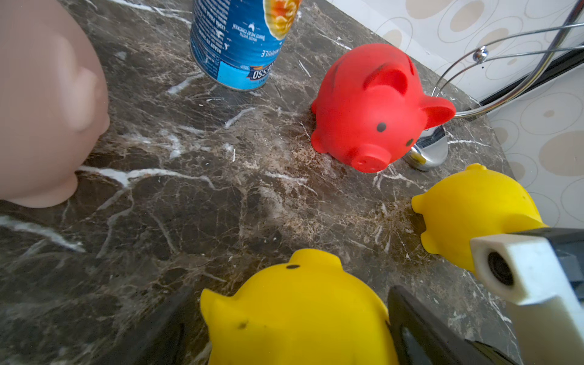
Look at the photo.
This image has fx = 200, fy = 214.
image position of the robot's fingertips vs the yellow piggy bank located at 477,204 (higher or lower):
lower
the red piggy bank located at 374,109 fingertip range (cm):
14.4
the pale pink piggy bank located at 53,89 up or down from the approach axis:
up
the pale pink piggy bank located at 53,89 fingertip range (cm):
12.5
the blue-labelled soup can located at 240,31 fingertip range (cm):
17.9
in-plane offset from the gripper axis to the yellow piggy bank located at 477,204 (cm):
right by 19.9 and down by 2.9
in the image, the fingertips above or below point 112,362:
above
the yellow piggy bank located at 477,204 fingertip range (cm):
23.4
